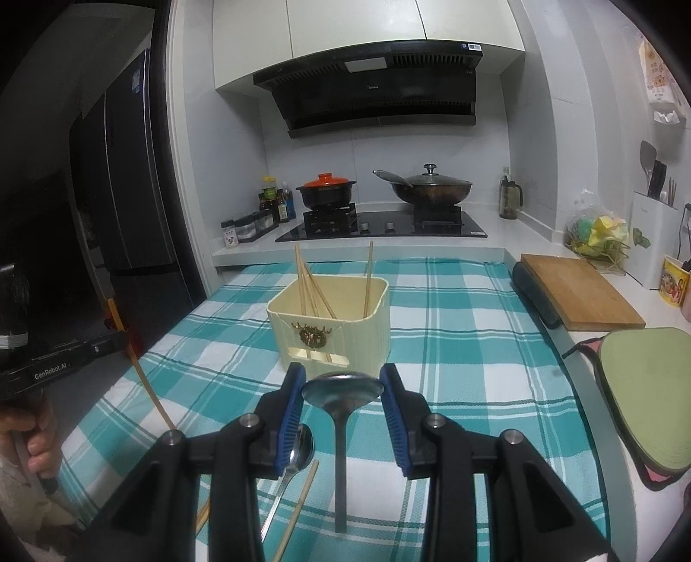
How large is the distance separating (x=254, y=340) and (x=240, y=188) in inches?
33.96

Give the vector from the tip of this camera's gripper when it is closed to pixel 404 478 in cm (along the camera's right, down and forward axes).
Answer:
(6.9, 16.1, 11.0)

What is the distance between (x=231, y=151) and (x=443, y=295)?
3.451ft

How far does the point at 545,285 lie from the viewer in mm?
401

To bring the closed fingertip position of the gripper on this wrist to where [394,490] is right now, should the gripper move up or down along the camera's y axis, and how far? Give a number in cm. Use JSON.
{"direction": "down", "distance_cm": 17.0}

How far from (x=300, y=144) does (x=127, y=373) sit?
125.2 centimetres

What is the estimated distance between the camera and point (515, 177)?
0.92m

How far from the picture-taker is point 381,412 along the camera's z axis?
1.082 feet

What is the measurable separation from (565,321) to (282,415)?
0.44 m

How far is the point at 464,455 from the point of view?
2.42 inches

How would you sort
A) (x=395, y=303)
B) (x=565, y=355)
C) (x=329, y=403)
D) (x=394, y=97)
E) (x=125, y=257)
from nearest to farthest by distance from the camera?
(x=329, y=403)
(x=565, y=355)
(x=395, y=303)
(x=394, y=97)
(x=125, y=257)

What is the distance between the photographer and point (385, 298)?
36.9cm

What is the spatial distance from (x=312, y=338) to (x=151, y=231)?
40.24 inches

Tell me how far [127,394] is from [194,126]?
0.93 metres

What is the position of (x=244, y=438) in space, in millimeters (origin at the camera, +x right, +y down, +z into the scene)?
(-30, 44, 71)

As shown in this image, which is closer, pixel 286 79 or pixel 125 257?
pixel 286 79

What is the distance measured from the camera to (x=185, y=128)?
69.0 centimetres

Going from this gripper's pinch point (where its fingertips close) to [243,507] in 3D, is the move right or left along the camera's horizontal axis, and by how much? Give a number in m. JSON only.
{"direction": "left", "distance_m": 0.024}

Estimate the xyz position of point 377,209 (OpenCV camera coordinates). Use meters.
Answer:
(0.175, -0.434, 1.235)

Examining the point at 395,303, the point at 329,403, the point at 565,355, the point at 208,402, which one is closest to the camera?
the point at 329,403

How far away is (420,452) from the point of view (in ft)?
0.23

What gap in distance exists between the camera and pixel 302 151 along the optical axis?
3.952 feet

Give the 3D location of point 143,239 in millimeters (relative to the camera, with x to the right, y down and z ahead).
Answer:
(-906, -274, 943)

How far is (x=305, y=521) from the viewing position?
203 millimetres

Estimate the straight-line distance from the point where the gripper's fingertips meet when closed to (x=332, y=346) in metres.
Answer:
0.21

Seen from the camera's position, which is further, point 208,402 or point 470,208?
point 470,208

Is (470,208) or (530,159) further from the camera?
(470,208)
